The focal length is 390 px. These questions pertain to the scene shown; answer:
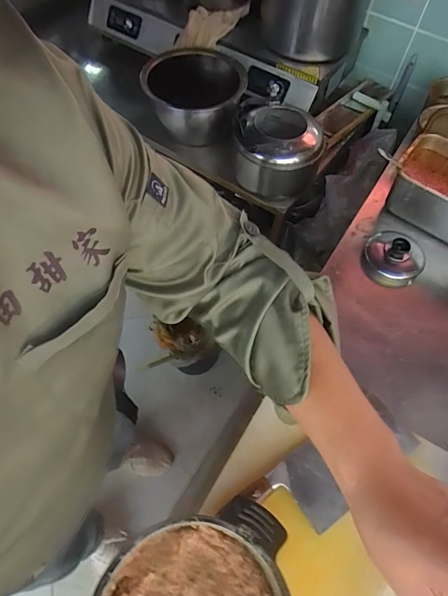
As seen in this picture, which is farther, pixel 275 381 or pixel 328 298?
pixel 328 298

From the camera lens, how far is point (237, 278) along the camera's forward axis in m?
0.354

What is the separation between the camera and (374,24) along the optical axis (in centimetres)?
112.2

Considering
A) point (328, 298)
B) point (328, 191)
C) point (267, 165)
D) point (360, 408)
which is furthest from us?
point (328, 191)

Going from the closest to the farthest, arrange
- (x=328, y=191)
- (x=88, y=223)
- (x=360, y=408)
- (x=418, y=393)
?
(x=88, y=223), (x=360, y=408), (x=418, y=393), (x=328, y=191)

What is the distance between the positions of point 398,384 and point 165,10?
4.036ft

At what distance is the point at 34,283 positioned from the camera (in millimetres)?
222

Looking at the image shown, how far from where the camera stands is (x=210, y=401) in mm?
1486

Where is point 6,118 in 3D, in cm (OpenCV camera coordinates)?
(-10.7, -8.9, 19.4)

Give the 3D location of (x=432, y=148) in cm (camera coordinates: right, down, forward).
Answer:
(46.3, -33.2, 87.3)

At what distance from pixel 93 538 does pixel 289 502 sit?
73.6 cm

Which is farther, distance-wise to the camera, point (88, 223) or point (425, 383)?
point (425, 383)

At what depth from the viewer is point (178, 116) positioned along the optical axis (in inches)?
42.68

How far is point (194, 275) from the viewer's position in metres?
0.349

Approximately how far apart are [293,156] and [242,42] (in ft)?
1.419

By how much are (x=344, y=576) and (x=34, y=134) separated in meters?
0.675

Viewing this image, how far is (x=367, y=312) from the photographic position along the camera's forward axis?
2.585ft

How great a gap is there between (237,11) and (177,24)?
181mm

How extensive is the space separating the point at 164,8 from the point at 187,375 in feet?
4.016

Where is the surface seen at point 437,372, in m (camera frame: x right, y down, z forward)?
(0.400, 0.140, 0.738)

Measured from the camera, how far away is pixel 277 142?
92.0cm

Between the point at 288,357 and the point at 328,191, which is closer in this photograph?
the point at 288,357

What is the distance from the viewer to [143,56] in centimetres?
125.2
